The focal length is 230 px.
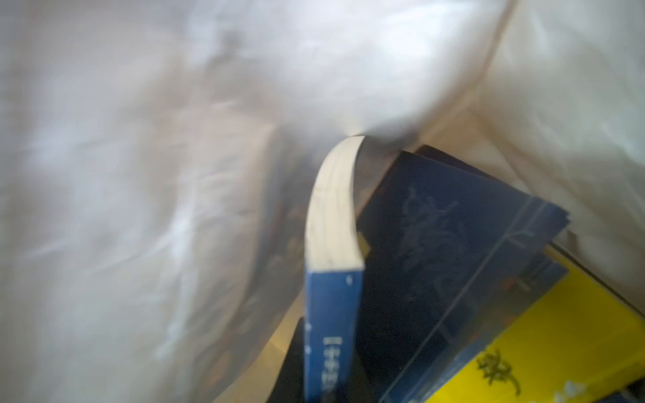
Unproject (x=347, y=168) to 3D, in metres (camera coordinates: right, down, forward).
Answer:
(0.009, -0.010, 0.077)

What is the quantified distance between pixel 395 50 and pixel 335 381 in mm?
105

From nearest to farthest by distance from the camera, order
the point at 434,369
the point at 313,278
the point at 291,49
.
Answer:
1. the point at 313,278
2. the point at 291,49
3. the point at 434,369

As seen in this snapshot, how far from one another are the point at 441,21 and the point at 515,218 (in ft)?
0.26

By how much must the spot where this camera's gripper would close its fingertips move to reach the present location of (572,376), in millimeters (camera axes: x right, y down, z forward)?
(105, 19, -1)

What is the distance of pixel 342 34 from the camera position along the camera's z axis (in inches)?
3.04

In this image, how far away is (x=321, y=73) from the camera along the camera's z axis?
84mm

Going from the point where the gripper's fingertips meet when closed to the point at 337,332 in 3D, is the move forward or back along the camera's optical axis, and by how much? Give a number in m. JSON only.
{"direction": "back", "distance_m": 0.039}

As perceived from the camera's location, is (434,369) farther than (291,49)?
Yes

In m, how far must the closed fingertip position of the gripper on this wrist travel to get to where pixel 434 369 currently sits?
0.07

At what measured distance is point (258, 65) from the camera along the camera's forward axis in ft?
0.24

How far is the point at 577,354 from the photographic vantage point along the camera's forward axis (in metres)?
0.10

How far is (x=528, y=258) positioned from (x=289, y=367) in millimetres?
99

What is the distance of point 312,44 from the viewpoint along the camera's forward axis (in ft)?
0.25

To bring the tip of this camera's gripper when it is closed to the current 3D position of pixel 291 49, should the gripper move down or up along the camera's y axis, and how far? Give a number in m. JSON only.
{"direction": "up", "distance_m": 0.096}

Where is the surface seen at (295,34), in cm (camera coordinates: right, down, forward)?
(-0.8, -4.9, 7.1)

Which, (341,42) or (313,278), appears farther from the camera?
(341,42)

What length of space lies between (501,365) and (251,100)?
160 mm

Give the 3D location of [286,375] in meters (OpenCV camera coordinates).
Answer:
(-0.010, 0.047, 0.064)

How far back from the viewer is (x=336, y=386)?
61 millimetres

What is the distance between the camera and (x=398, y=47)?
8.6 centimetres

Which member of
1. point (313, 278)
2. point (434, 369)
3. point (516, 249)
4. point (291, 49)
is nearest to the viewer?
point (313, 278)

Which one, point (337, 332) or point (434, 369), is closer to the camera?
point (337, 332)

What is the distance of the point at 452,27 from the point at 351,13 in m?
0.04

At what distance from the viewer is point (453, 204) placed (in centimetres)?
11.7

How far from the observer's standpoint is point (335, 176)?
75 mm
